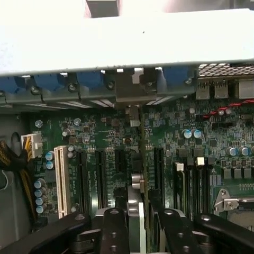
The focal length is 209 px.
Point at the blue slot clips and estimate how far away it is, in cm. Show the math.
Position in the image: (83, 81)
Endpoints: (78, 81), (102, 78)
Span in the image = √((102 - 78)² + (81 - 78)²) = 24 px
Real span ≈ 1.2 cm
Depth = focal length · real span / span in the image = 209 · 1.2 / 24 = 10.4 cm
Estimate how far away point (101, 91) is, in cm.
11.0
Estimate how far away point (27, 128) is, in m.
0.224
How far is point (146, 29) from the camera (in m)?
0.067
